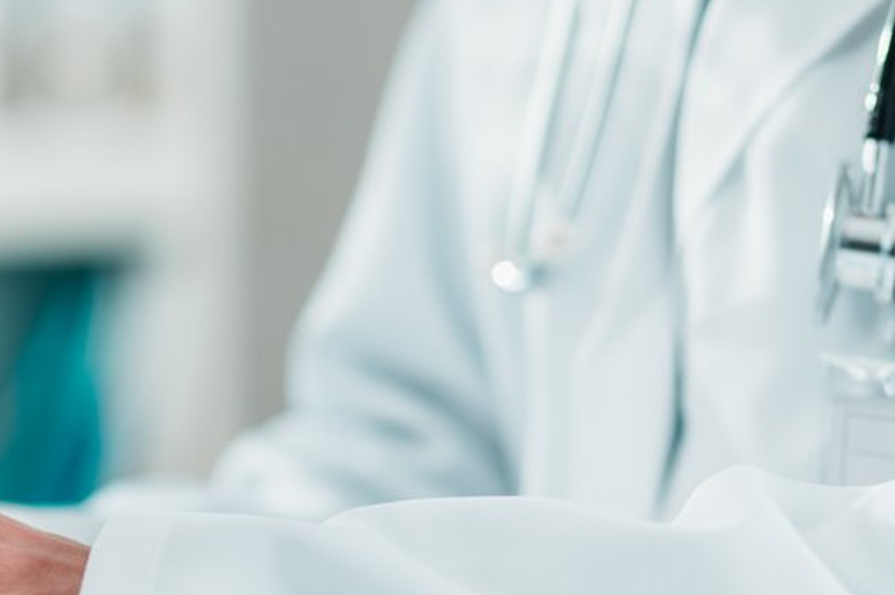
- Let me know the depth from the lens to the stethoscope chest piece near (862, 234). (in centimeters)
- Approximately 81.3 centimeters
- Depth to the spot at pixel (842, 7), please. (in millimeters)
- Approximately 850 millimeters
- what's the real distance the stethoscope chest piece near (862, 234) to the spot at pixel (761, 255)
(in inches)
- Approximately 2.4 inches
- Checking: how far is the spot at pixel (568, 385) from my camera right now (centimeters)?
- Approximately 95.4 centimeters
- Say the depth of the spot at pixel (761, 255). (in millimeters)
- Approximately 871 millimeters
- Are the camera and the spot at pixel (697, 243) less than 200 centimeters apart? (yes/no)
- Yes
